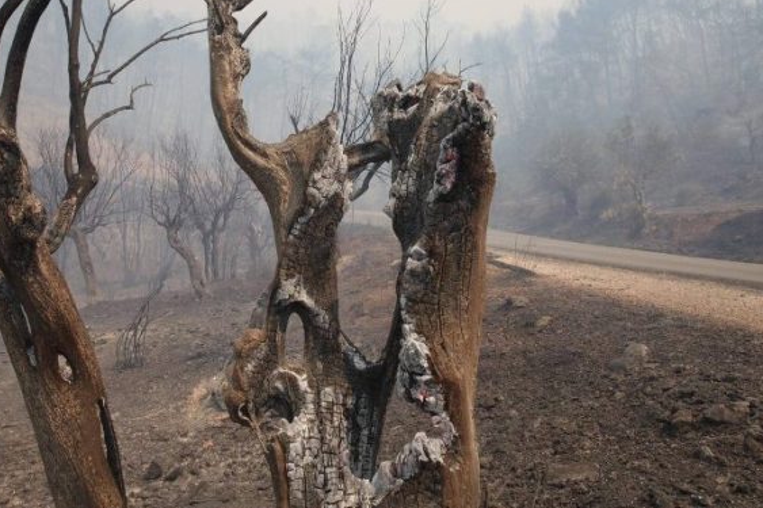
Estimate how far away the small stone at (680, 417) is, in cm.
419.5
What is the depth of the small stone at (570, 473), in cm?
387.9
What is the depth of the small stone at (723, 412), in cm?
410.5
